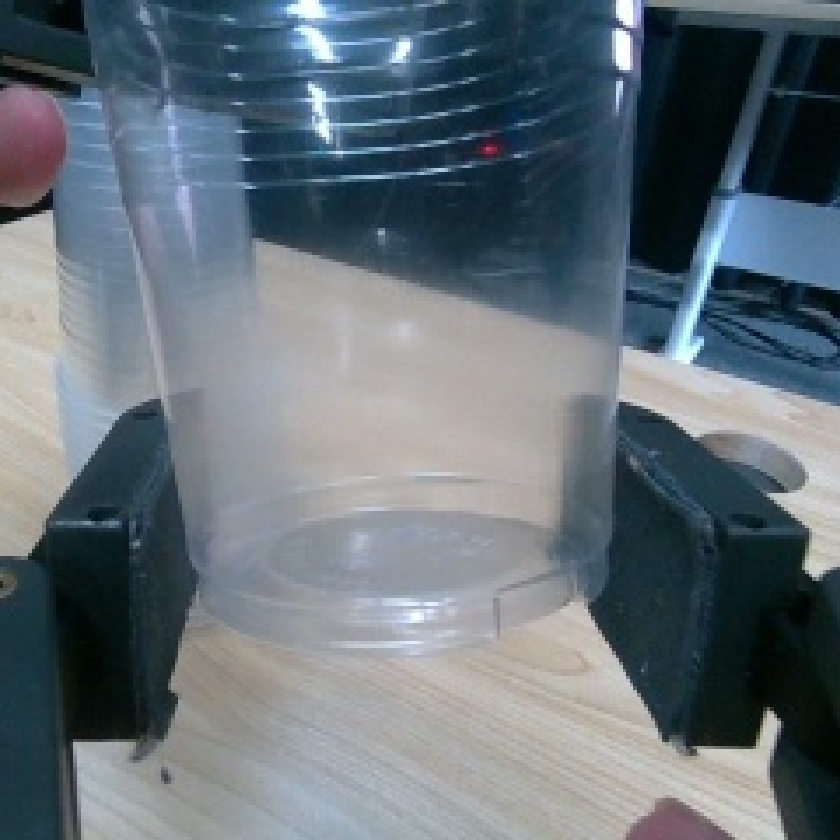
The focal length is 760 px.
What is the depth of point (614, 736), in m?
0.24
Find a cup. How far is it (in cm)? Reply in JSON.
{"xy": [369, 148], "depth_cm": 6.2}
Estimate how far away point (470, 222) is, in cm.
6.4
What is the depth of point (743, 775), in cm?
22.8
